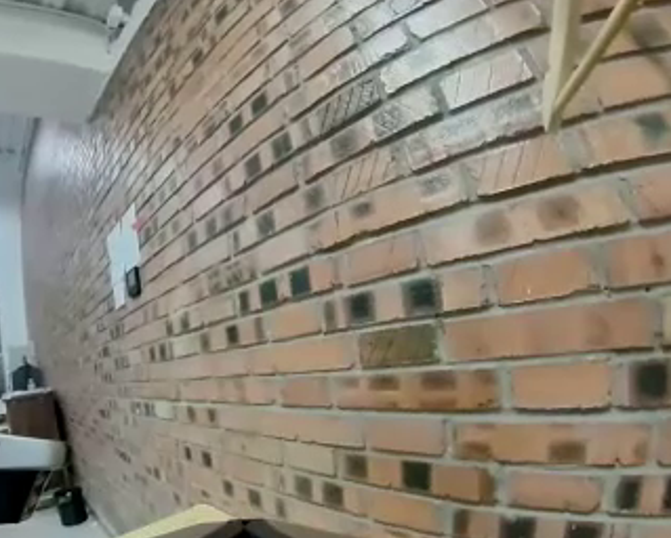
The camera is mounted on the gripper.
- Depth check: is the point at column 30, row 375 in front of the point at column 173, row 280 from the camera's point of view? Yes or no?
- no
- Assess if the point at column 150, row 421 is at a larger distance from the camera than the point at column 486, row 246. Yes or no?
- yes
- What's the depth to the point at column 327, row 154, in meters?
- 0.525 m
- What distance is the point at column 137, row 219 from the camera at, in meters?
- 0.922 m
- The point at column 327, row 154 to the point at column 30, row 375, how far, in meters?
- 4.211 m
